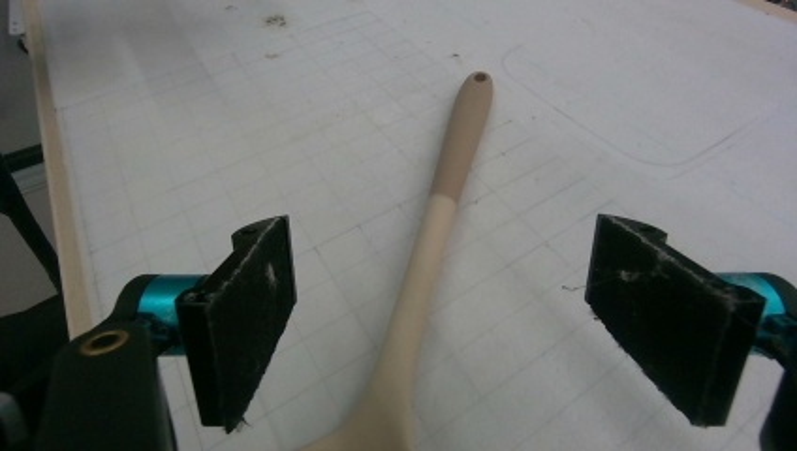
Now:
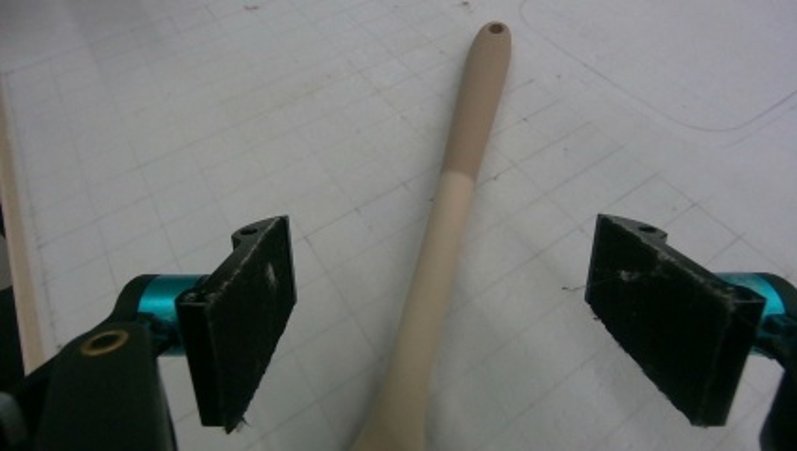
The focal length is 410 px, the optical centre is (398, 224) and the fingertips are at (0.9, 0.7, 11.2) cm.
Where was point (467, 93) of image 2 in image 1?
[453, 130]
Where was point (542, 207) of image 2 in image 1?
[514, 226]
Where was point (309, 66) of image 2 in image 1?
[320, 106]
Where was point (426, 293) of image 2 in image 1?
[414, 293]
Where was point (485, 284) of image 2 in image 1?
[465, 288]
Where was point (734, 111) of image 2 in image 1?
[680, 149]
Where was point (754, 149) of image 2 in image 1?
[695, 181]
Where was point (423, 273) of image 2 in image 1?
[413, 277]
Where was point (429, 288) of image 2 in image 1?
[417, 289]
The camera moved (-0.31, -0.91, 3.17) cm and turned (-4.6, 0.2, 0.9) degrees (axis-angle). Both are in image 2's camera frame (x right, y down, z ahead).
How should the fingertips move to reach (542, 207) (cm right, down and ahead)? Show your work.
In image 1: (514, 226)
Lens distortion: small
Without the rotation = (514, 226) rotated by (4.6, -0.2, -0.9) degrees = (513, 191)
Shift in x = 513 - 542 = -29 px
Pixels from centre = 513 - 398 = 115 px
Depth = (focal length · move right - pixels from centre · move ahead) / shift = (410 · (-0.31) - 115 · 3.17) / (-29) = (-127.1 - 364.55) / (-29) = -491.65 / (-29) = 17.0 cm
Right of the camera = (x - centre x) · depth / focal length = (542 - 398) · 17.0 / 410 = 6.0 cm
Down from the camera = (y - centre y) · depth / focal length = (207 - 224) · 17.0 / 410 = -0.7 cm
From the fingertips = (right, down, depth) - fingertips = (6.0, -0.7, 17.0) - (0.9, 0.7, 11.2) = (5.1, -1.4, 5.8) cm
Would closing now pinch that exact spot? no
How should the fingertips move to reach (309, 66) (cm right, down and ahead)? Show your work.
In image 1: (320, 106)
Lens distortion: small
Without the rotation = (320, 106) rotated by (4.6, -0.2, -0.9) degrees = (314, 71)
Shift in x = 314 - 309 = 5 px, too small to triangulate
Estimated depth ≈ 22.6 cm
Right of the camera = (x - centre x) · depth / focal length = (309 - 398) · 22.6 / 410 = -4.9 cm
Down from the camera = (y - centre y) · depth / focal length = (66 - 224) · 22.6 / 410 = -8.7 cm
From the fingertips = (right, down, depth) - fingertips = (-4.9, -8.7, 22.6) - (0.9, 0.7, 11.2) = (-5.8, -9.4, 11.4) cm
Would closing now pinch that exact spot? no
